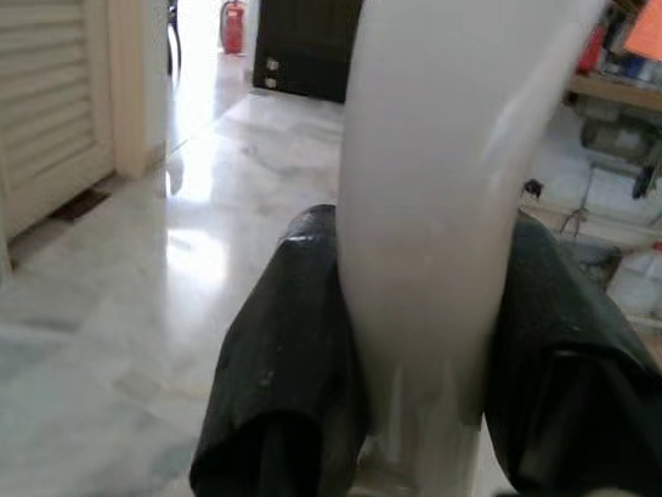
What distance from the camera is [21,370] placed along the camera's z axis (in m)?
1.012

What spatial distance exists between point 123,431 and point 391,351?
1014mm

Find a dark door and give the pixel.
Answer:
(311, 18)

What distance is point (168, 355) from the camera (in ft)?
3.634

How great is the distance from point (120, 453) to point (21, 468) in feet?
0.515

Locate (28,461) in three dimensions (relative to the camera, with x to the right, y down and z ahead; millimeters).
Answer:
(-523, 367, 885)

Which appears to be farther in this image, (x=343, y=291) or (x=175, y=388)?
(x=175, y=388)

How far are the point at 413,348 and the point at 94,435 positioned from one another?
1.024 m

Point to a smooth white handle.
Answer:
[456, 128]

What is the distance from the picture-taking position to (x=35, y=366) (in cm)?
102.2

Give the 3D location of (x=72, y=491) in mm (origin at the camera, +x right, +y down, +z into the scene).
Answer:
(-437, 410, 862)

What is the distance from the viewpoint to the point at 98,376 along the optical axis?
102.8 centimetres

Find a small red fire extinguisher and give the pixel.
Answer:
(233,27)

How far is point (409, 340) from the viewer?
0.063 metres

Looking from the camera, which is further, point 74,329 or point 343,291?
point 74,329

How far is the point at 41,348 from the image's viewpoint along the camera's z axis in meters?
1.064

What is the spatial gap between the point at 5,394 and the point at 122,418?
22.4 cm

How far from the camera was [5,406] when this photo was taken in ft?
3.098

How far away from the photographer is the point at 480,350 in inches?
2.58
